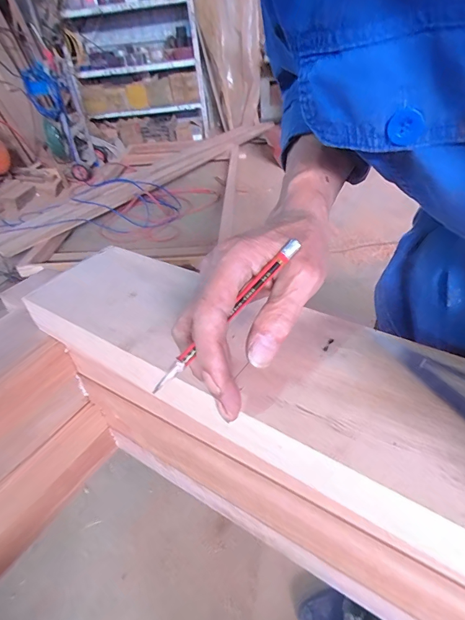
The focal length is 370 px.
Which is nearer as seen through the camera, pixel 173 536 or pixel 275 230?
pixel 275 230

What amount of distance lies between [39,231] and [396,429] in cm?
256.0

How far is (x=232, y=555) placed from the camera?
1000 millimetres

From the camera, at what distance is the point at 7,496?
38.1 centimetres

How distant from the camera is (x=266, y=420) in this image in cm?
23.3

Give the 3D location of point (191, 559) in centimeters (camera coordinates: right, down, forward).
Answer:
(-11.3, 68.3, 100.9)

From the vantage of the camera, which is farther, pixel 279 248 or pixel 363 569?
pixel 363 569

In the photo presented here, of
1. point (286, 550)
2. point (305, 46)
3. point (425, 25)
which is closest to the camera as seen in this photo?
point (425, 25)

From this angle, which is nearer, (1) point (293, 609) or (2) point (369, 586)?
(2) point (369, 586)

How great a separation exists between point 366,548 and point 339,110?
307mm

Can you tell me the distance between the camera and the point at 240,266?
0.215m

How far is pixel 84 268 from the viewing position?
15.67 inches

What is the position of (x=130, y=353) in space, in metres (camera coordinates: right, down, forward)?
(-0.081, 0.034, 0.291)

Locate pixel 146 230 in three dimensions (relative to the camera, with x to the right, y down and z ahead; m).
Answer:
(-0.608, -0.556, 2.592)

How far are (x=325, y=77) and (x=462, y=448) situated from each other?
0.218m

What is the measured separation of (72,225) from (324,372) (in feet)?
8.559

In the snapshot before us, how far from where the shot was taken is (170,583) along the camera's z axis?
3.175 feet

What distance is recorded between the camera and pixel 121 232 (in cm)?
256.4

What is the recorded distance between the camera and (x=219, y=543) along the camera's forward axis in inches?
40.58

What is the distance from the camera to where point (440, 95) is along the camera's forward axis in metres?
0.180

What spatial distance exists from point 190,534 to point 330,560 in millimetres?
861

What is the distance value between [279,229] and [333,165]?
10.3cm

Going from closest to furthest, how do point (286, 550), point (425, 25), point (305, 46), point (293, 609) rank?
point (425, 25) → point (305, 46) → point (286, 550) → point (293, 609)
